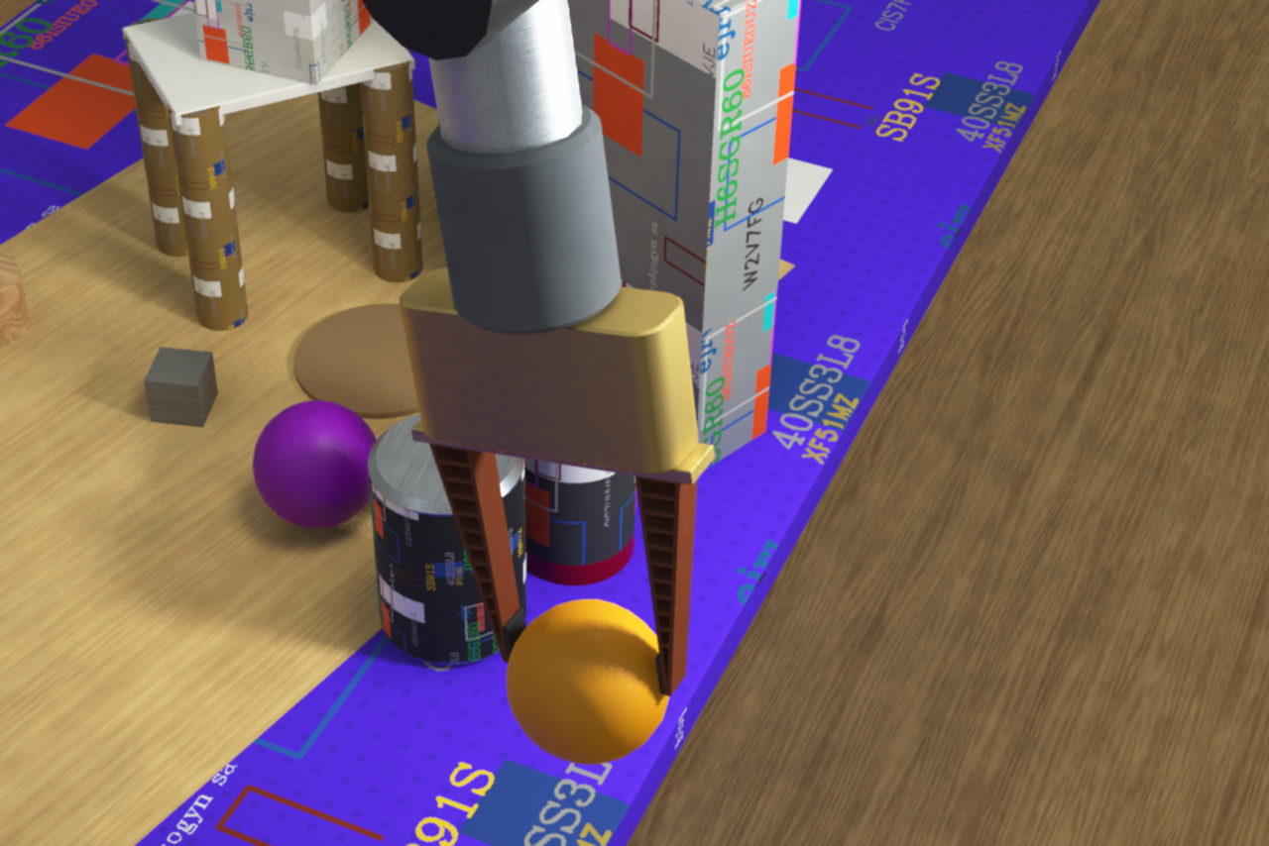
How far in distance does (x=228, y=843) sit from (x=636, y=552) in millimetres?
268

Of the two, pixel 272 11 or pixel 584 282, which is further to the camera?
pixel 272 11

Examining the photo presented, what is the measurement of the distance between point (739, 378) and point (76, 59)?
1.948ft

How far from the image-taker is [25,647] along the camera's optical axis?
1.068 m

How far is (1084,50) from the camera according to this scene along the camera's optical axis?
333.7 centimetres

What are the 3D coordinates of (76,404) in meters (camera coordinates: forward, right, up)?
(1.208, -0.313, 0.010)

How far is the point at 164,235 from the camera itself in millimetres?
1305

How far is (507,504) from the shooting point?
3.312 ft

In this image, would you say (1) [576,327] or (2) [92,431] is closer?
(1) [576,327]

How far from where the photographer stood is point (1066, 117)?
319.0 cm

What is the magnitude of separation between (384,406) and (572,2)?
0.878ft

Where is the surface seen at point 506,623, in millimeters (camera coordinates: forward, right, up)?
(862, -51, -80)

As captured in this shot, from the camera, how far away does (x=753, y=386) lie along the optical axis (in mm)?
1169

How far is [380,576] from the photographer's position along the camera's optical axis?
1.048 meters

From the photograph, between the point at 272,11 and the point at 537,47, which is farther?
the point at 272,11

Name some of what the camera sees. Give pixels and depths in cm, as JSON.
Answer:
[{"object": "coaster", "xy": [359, 363], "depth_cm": 123.5}]

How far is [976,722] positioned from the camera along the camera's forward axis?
2291mm

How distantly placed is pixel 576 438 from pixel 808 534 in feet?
5.719
